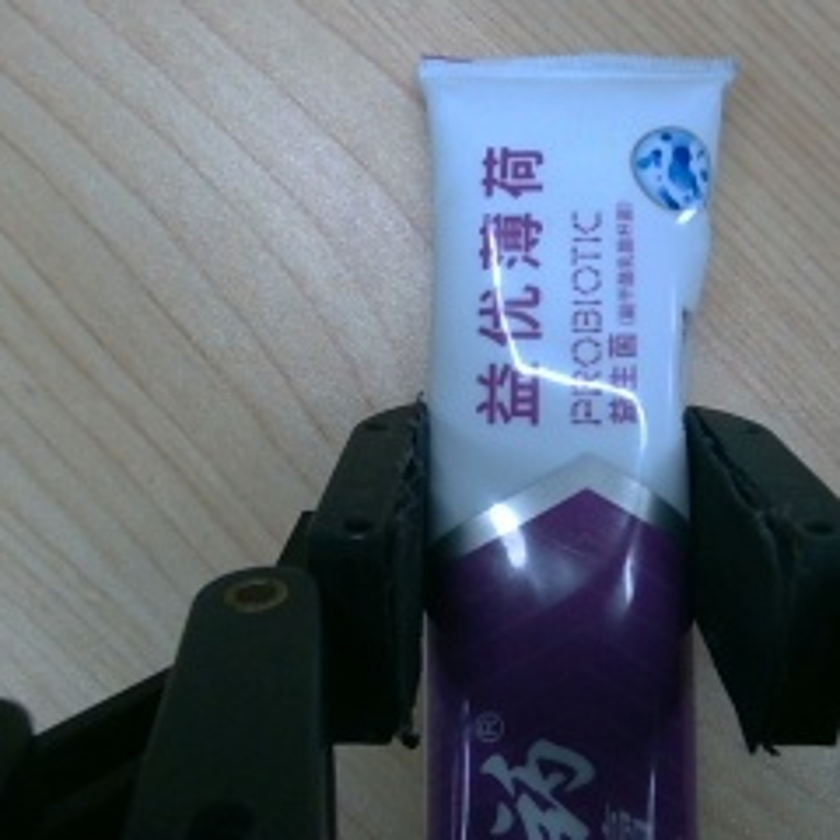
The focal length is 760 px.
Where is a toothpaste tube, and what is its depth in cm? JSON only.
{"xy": [572, 138], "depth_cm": 8.8}
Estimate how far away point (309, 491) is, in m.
0.111
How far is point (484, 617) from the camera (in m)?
0.082
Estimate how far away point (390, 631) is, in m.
0.072
